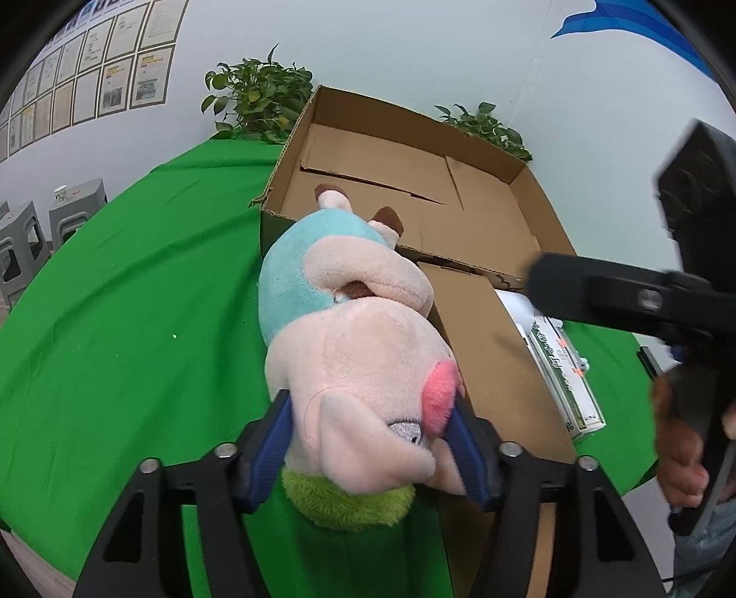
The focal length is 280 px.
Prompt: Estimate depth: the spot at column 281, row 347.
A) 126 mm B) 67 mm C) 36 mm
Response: A

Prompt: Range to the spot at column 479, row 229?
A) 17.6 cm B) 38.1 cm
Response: B

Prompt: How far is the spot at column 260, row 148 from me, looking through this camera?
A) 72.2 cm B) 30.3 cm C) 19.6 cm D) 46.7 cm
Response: A

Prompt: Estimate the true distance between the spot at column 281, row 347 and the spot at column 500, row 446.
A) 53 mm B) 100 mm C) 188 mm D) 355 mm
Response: B

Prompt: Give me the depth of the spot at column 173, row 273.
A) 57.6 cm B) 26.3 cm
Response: B

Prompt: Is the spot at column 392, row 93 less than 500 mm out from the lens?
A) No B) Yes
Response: A

